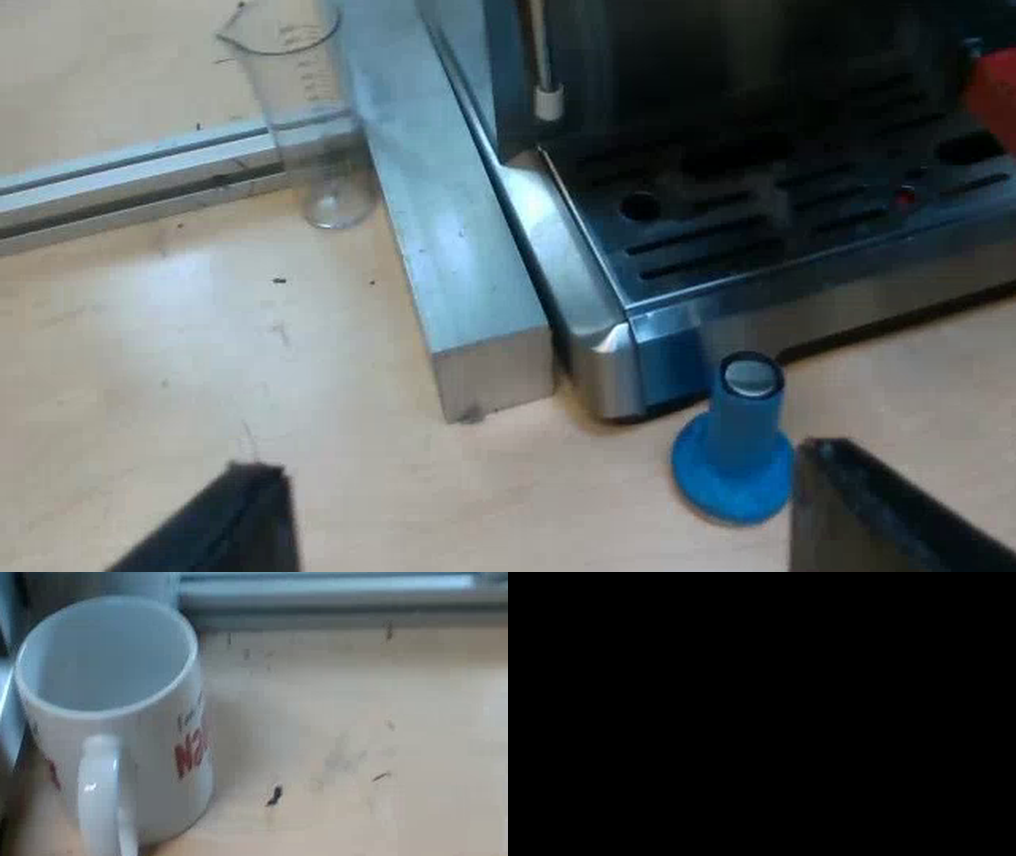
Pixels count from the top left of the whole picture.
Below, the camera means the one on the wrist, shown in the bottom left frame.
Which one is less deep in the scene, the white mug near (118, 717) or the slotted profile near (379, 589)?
The white mug
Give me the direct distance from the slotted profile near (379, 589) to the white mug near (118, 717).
0.220 m
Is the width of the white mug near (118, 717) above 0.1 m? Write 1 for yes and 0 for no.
0
